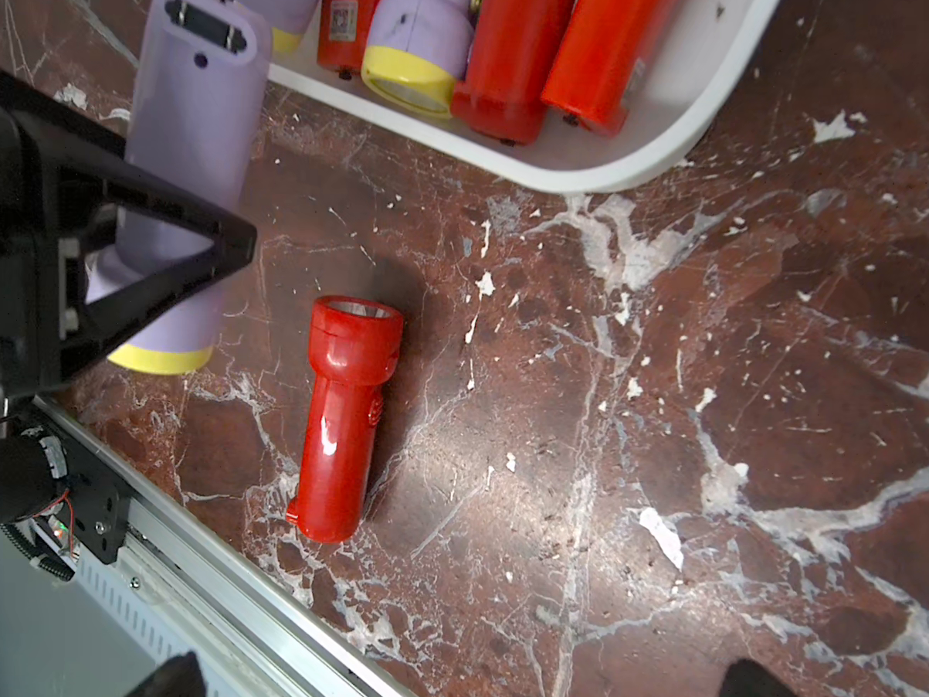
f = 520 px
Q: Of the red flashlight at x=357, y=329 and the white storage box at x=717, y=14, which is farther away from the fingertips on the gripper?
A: the white storage box
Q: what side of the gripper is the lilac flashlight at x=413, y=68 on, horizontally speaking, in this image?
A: left
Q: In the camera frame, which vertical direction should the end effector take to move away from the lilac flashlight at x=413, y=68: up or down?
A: down
